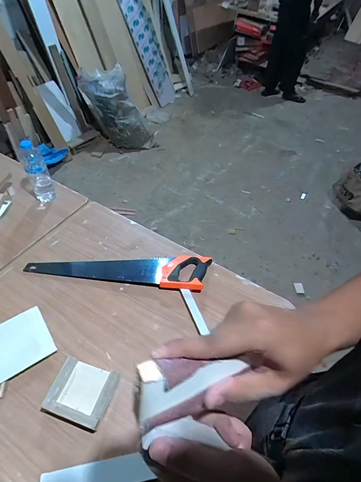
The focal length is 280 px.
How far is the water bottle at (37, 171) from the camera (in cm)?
93.3
